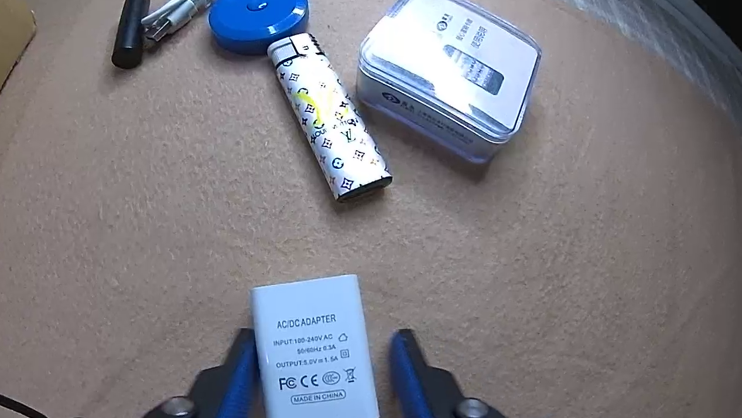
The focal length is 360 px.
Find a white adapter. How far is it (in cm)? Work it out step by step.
Position in the image: (317, 376)
Endpoints: (259, 363), (368, 347)
Apparent size = sqrt((368 - 259)^2 + (363 - 347)^2) = 110 px
Actual size ≈ 3.4 cm
Distance from the camera = focal length * actual size / apparent size = 360 * 3.4 / 110 = 11.1 cm
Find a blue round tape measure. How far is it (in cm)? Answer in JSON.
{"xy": [255, 14], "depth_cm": 14.8}
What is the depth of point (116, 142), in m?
0.15
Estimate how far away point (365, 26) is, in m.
0.16
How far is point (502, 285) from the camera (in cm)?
13.4
